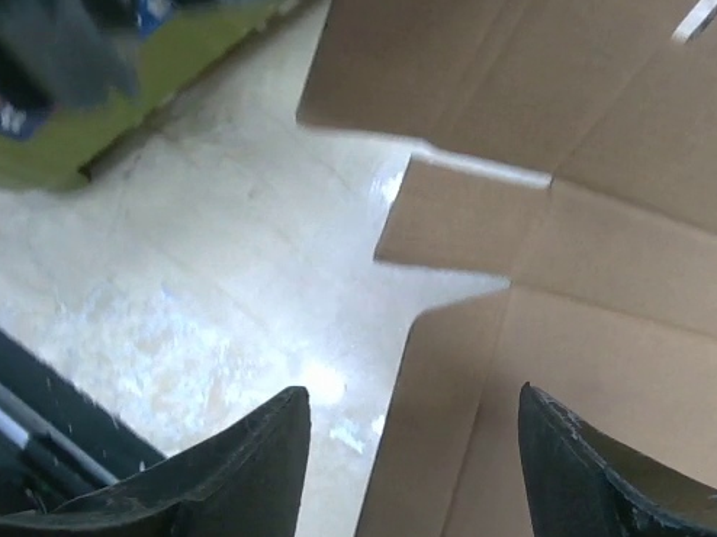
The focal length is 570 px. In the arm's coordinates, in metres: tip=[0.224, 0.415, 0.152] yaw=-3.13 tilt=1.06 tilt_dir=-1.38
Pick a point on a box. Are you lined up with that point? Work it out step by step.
Box: at (684, 301)
Spot straight below the gripper: (495, 410)
Offset right in the image ≈ 0.074 m
Offset up in the image ≈ 0.032 m
Image right, in the arm's axes = (cos(yaw), sin(yaw)) = (cos(-3.13), sin(-3.13)) = (-1.000, -0.012)
Image up, in the arm's axes = (-sin(yaw), cos(yaw)) = (0.012, -1.000)
Move = offset right × image right + offset up × image up = 0.074 × (-1.000, -0.012) + 0.032 × (0.012, -1.000) = (-0.074, -0.033) m
Target = tip + move = (0.224, 0.415) + (-0.074, -0.033) = (0.150, 0.382) m
Distance to move = √((-0.074)² + (-0.033)²) = 0.081 m
Lined up (within 0.02 m)? 0.081 ≥ 0.02, so no
